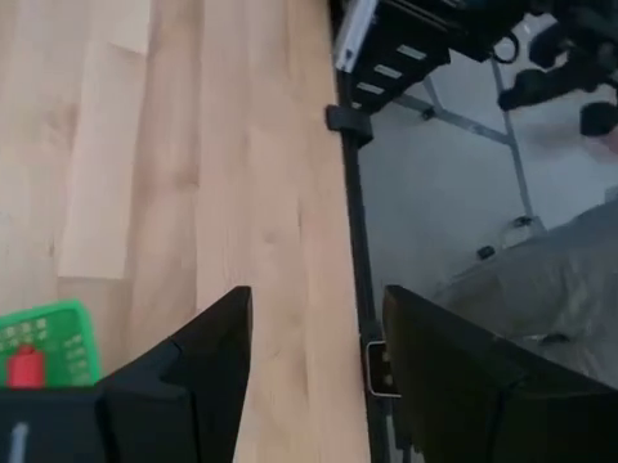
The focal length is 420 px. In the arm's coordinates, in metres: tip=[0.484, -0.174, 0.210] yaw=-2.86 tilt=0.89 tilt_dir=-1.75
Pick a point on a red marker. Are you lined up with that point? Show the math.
Red marker: at (26, 362)
Spot straight below the gripper: (147, 376)
Offset right in the image ≈ -0.072 m
Offset up in the image ≈ 0.003 m
Image right, in the arm's axes = (cos(yaw), sin(yaw)) = (cos(-2.86), sin(-2.86)) = (-0.961, -0.278)
Image up, in the arm's axes = (-sin(yaw), cos(yaw)) = (0.278, -0.961)
Move = offset right * image right + offset up * image up = -0.072 * (-0.961, -0.278) + 0.003 * (0.278, -0.961) = (0.070, 0.017) m
Target = tip + move = (0.484, -0.174) + (0.070, 0.017) = (0.554, -0.157) m
Length of the move = sqrt(0.070^2 + 0.017^2) = 0.072 m
Lined up (within 0.02 m)? 0.072 >= 0.02, so no
